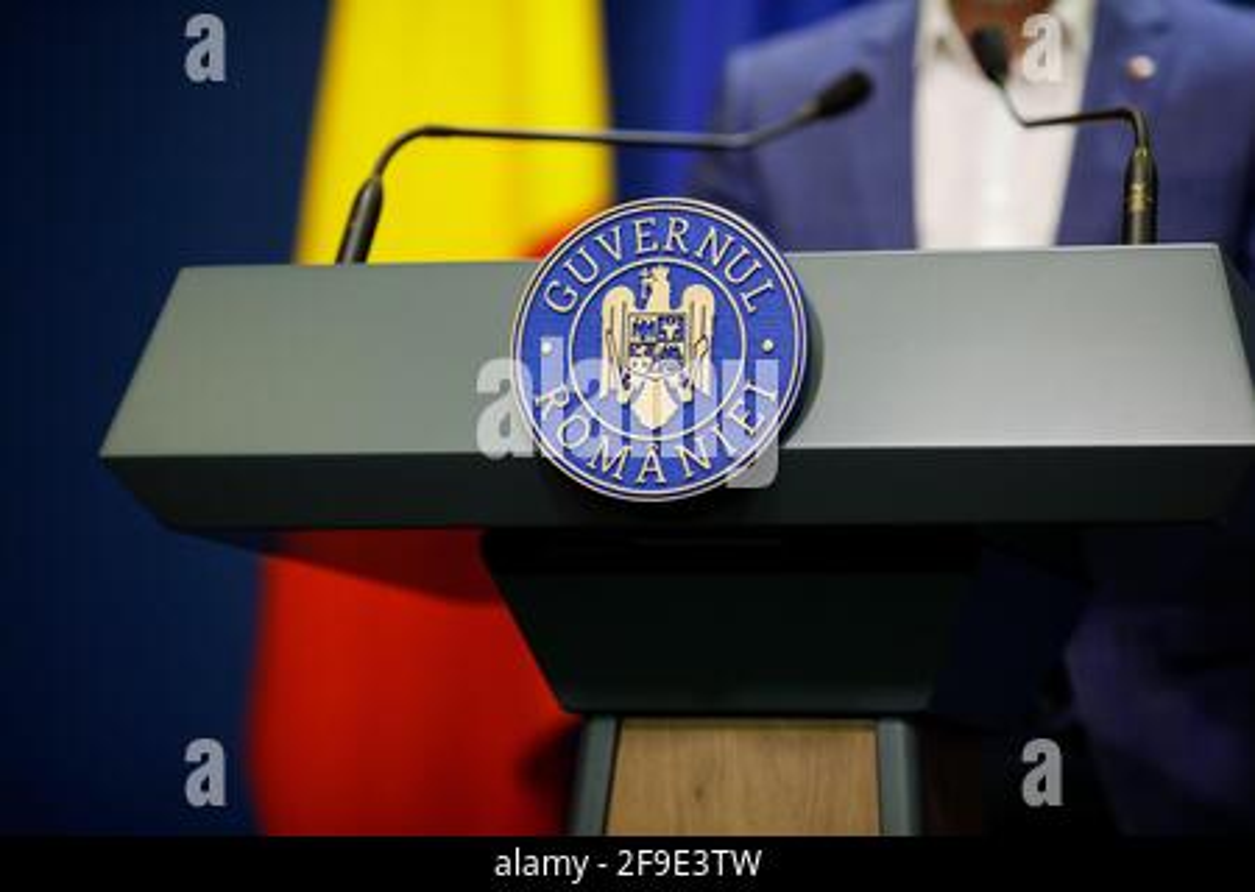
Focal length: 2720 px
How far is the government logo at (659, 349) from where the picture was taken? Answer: Estimated at 161.2 cm.
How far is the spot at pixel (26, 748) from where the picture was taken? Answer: Estimated at 281.9 cm.
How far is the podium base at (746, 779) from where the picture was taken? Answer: Estimated at 172.9 cm.
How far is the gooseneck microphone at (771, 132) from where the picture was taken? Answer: Estimated at 211.4 cm.
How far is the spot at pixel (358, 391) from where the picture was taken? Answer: Estimated at 167.5 cm.
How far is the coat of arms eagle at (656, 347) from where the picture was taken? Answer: Estimated at 161.4 cm.
